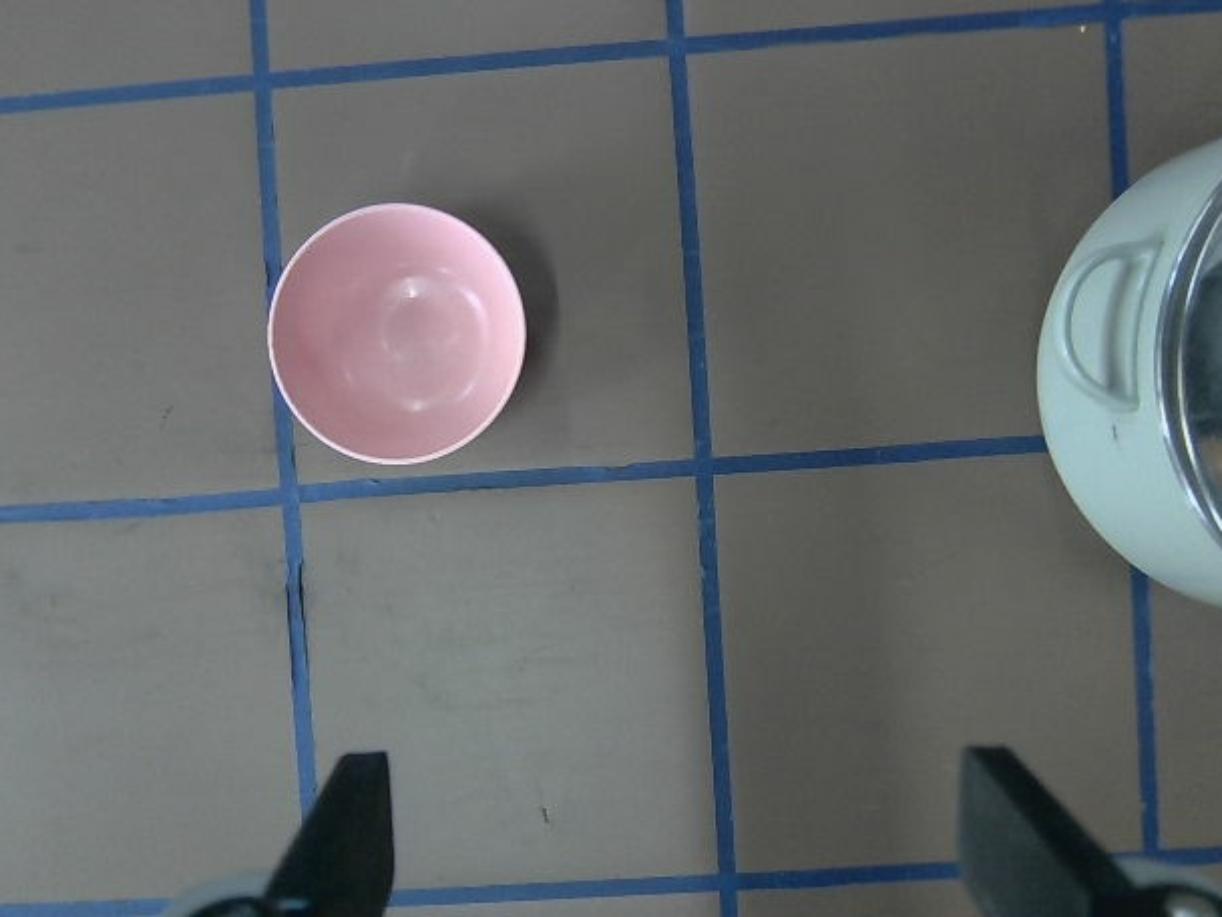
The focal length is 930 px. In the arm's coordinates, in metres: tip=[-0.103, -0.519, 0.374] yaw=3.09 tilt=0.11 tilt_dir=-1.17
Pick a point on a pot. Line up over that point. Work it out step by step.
Pot: pixel (1134, 417)
Going straight down, the gripper lands at: (650, 534)
Gap right in the picture ≈ 0.212 m
Gap up in the picture ≈ 0.064 m
Picture right, in the arm's axes = (cos(yaw), sin(yaw)) = (cos(3.09), sin(3.09)) = (-0.999, 0.052)
Picture up, in the arm's axes = (-sin(yaw), cos(yaw)) = (-0.052, -0.999)
Move = gap right * picture right + gap up * picture up = 0.212 * (-0.999, 0.052) + 0.064 * (-0.052, -0.999) = (-0.215, -0.053) m
Target = tip + move = (-0.103, -0.519) + (-0.215, -0.053) = (-0.318, -0.572) m
Length of the move = sqrt((-0.215)^2 + (-0.053)^2) = 0.221 m
Lined up to begin with (within 0.02 m)? 0.221 >= 0.02, so no
